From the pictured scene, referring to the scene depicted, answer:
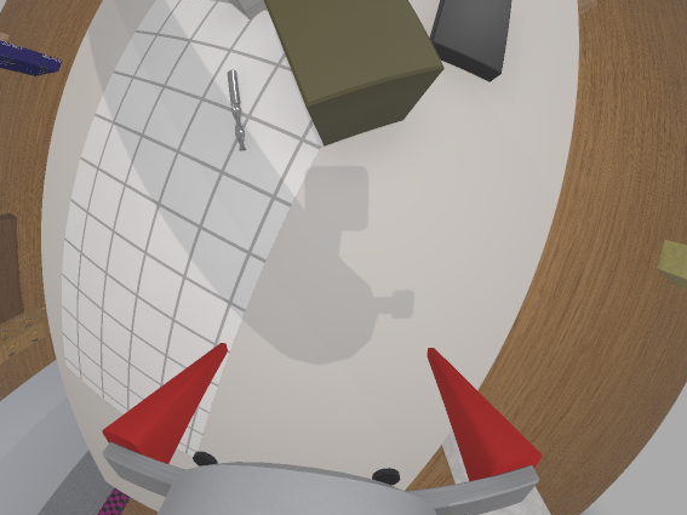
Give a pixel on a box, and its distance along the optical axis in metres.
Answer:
(473, 23), 0.140 metres

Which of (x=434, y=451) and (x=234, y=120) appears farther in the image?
(x=434, y=451)

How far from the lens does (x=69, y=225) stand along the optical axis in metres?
0.196

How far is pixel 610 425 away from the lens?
124.1 cm

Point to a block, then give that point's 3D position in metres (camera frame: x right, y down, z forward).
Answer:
(349, 45), at (0.002, -0.083, 0.089)

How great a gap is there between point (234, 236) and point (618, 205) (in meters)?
1.597

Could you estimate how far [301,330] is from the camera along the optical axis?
0.702 feet

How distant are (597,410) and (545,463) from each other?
539mm

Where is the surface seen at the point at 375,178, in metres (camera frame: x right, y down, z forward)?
(0.022, -0.054, 0.189)

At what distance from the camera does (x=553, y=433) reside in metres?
1.198

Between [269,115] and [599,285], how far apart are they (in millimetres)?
1551

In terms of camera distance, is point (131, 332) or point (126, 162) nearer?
point (126, 162)

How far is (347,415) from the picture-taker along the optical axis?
0.765 feet

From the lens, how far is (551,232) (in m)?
0.932

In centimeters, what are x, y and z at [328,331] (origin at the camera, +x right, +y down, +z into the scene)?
(-1.1, 5.7, 21.4)

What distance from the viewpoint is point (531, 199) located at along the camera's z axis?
0.619 ft

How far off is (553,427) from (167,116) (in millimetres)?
2108

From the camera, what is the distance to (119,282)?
20.8 centimetres

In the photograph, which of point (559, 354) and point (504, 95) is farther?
point (559, 354)
